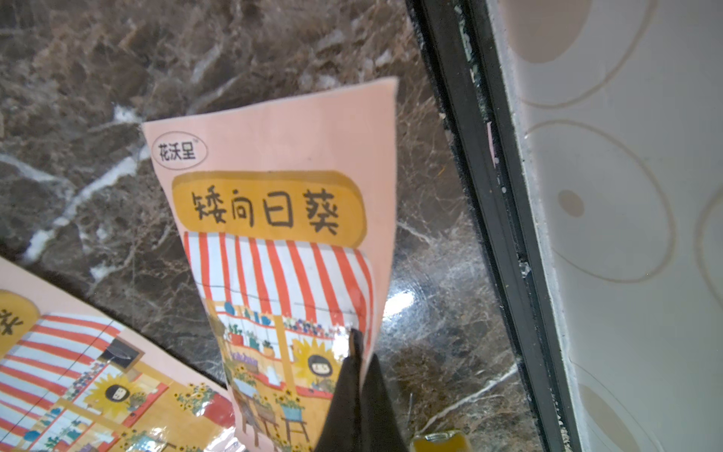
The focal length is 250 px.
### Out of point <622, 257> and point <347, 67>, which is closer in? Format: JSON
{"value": "point <347, 67>"}

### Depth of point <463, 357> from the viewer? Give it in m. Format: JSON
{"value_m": 0.165}

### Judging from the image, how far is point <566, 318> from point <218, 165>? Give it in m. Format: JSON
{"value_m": 0.294}

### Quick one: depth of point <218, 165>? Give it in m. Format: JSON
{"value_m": 0.110}

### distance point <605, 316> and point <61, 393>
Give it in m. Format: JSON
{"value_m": 0.342}

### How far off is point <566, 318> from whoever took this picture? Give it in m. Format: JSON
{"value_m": 0.229}

